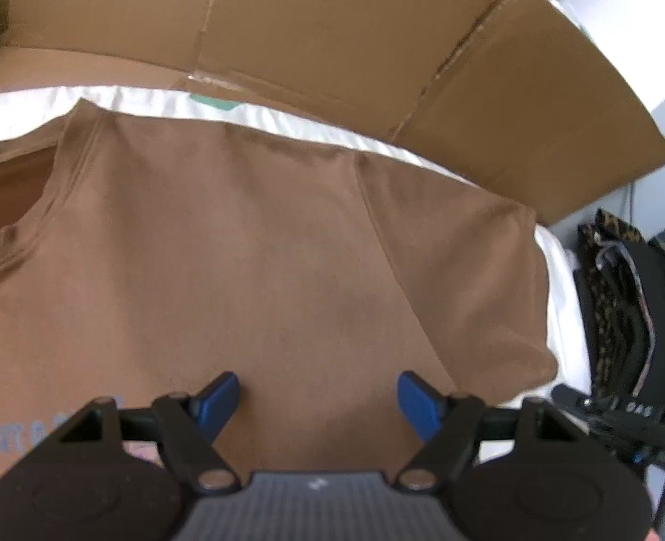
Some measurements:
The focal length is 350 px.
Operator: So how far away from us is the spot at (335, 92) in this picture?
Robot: 11.1 inches
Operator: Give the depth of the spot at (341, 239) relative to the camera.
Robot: 8.3 inches
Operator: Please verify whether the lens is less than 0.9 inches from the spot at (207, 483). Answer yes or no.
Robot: no
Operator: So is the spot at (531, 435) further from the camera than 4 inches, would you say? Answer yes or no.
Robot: no
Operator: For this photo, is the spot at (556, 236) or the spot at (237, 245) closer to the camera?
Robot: the spot at (237, 245)
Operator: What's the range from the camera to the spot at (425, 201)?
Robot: 9.9 inches
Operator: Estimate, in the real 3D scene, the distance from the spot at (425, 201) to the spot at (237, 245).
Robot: 5.8 inches
